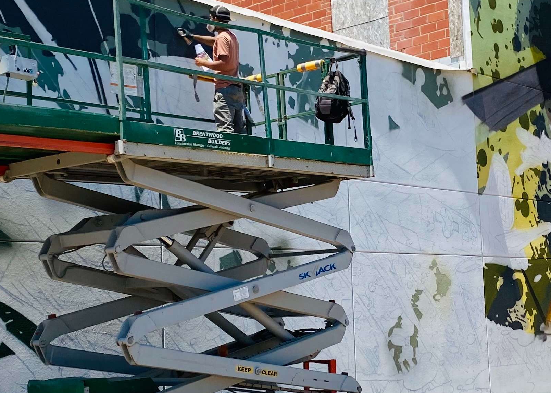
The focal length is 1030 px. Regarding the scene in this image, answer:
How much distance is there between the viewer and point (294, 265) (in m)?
13.5

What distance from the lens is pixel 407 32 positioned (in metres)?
18.2

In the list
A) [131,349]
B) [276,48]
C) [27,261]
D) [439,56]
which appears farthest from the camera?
[439,56]

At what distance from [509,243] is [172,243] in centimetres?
918

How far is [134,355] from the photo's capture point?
8.74 metres

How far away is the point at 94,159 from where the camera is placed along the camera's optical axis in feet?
28.4

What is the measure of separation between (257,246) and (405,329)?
4864mm

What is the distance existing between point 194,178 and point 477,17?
341 inches

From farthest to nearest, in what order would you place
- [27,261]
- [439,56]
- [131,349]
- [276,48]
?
[439,56] > [276,48] > [27,261] > [131,349]

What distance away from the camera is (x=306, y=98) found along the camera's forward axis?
1443 centimetres

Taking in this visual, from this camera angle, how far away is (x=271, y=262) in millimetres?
12667

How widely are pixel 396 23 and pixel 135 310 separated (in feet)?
32.7

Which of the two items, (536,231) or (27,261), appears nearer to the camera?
(27,261)

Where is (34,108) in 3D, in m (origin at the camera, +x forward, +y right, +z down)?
(7.82, -1.85, -0.68)

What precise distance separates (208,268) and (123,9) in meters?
3.65

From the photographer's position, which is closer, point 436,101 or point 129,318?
point 129,318

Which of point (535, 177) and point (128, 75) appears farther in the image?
point (535, 177)

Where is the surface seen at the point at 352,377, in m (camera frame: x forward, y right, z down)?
(11.74, 0.88, 2.06)

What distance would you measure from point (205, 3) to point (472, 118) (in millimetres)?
5936

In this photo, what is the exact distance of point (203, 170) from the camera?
33.1 feet

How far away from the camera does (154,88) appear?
476 inches

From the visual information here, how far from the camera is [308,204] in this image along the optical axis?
13.4 meters

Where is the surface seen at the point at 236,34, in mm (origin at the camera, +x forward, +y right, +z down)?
(13603, -520, -2150)
